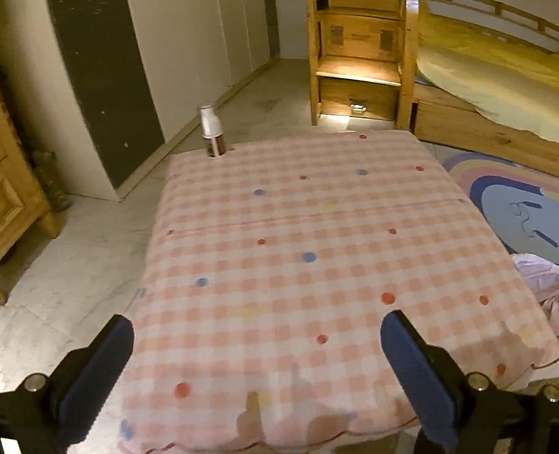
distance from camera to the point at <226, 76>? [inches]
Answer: Depth: 68.7 in.
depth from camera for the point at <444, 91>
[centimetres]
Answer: 113.4 cm from the camera.
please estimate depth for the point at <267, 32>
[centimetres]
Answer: 215.4 cm.
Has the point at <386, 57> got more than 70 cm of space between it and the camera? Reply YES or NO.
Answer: YES
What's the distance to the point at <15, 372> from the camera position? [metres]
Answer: Its depth is about 0.592 m.
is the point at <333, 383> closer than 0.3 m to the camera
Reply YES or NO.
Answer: YES
